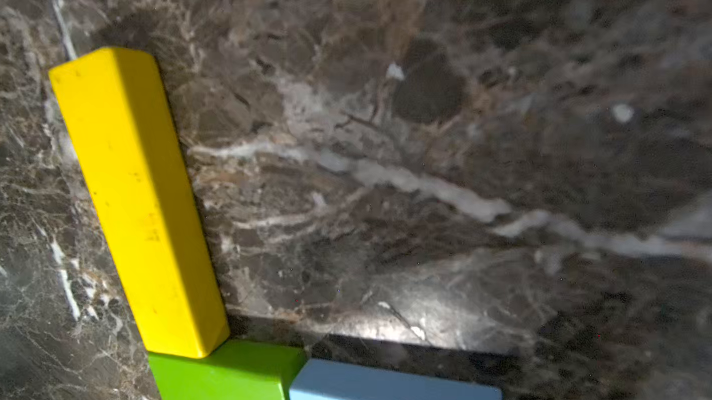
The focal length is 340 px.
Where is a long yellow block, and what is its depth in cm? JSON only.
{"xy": [108, 89], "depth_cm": 9.0}
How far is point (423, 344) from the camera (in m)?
0.10
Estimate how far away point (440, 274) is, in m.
0.09
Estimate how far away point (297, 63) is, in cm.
8.3
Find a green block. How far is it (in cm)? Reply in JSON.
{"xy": [228, 387], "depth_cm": 11.0}
